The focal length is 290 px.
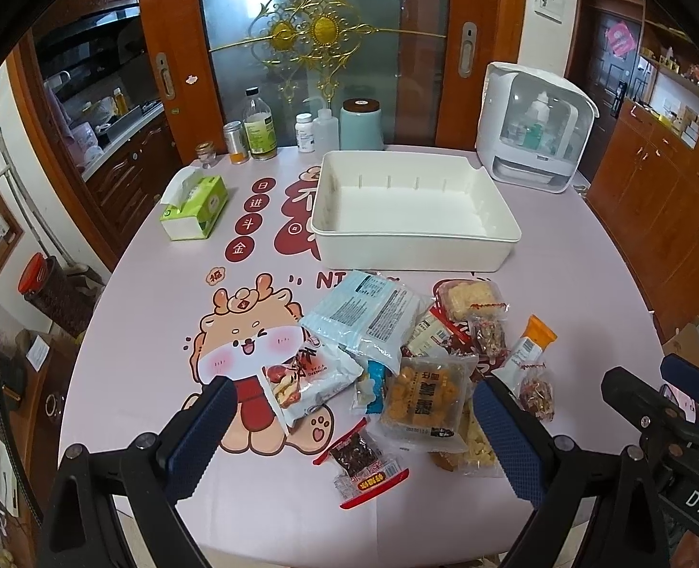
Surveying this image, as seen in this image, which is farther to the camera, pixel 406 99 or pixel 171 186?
pixel 406 99

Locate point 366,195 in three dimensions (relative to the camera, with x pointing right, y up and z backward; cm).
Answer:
(3.5, 18.0, -58.0)

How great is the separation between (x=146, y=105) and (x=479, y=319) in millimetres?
2258

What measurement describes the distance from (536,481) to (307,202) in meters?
0.581

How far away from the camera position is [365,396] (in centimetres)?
31.9

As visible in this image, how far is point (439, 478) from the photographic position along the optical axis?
27.0cm

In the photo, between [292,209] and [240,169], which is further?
[240,169]

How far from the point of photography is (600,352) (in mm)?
348

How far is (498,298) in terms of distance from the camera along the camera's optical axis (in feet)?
1.274

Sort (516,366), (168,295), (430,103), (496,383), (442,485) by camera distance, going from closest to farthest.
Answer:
1. (496,383)
2. (442,485)
3. (516,366)
4. (168,295)
5. (430,103)

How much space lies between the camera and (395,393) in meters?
0.307

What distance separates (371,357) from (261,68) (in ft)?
2.456

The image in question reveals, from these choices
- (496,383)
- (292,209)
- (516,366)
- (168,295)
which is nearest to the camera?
(496,383)

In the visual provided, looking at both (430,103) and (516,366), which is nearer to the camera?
(516,366)

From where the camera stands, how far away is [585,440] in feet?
0.876

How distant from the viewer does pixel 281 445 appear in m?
0.300

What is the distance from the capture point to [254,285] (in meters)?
0.446

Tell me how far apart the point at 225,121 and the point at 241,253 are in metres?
0.485

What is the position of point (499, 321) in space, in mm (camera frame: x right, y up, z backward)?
(210, -51, -373)

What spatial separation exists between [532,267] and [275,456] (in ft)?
1.664

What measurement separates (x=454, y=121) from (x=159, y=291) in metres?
0.814

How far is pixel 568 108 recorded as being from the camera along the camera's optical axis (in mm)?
435

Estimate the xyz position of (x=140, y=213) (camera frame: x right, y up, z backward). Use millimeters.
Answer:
(-1179, 416, -1322)
